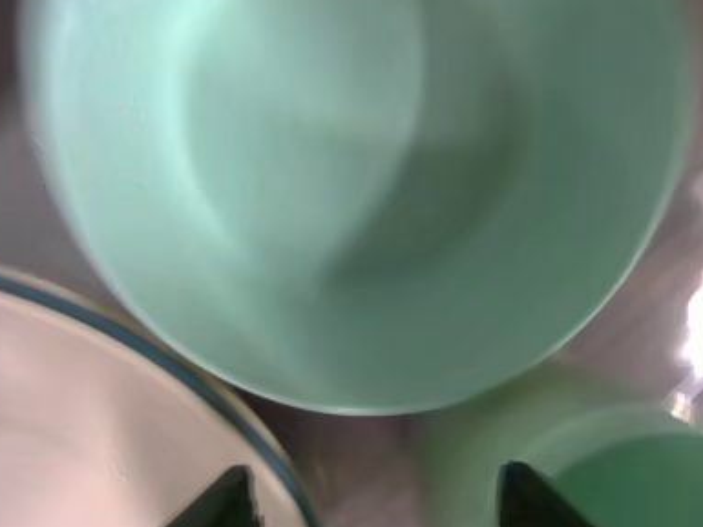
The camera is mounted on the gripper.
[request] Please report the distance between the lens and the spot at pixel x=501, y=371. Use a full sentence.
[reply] From the viewpoint of this photo, the spot at pixel x=501, y=371 is 12.1 cm away.
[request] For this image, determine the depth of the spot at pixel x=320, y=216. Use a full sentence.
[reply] The z-distance from the camera to the spot at pixel x=320, y=216 is 16.0 cm.
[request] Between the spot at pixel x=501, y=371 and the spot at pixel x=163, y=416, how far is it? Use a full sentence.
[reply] The estimated distance from the spot at pixel x=501, y=371 to the spot at pixel x=163, y=416 is 7.8 cm.
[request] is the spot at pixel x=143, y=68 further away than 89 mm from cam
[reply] Yes
